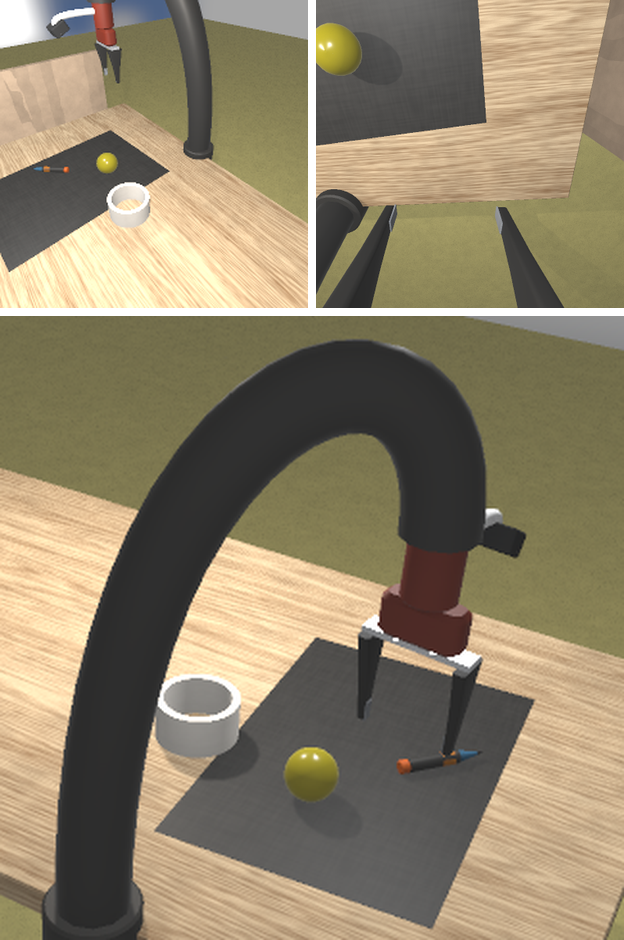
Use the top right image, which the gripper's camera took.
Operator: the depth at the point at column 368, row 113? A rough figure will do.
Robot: 33 cm
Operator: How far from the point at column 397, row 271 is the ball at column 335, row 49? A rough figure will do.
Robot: 160 cm
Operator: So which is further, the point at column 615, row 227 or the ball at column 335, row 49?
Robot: The point at column 615, row 227
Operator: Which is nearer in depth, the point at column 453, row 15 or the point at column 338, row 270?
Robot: The point at column 453, row 15
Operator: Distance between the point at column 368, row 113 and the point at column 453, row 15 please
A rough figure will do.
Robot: 17 cm
